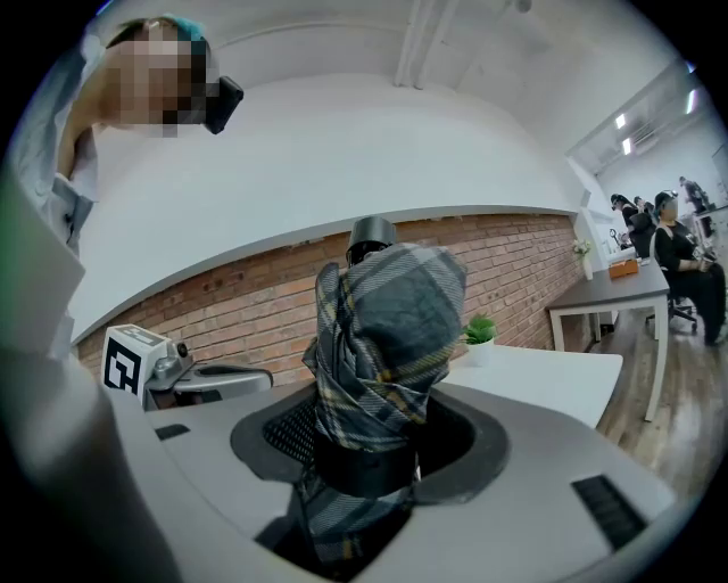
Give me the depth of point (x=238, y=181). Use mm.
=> approximately 579 millimetres
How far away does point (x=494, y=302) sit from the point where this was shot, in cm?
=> approximately 83.6 centimetres
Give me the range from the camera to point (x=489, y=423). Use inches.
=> approximately 1.8 inches
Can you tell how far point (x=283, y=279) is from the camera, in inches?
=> approximately 27.6 inches
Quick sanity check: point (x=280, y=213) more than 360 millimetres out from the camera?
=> yep
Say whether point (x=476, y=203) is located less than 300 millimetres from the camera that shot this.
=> nope
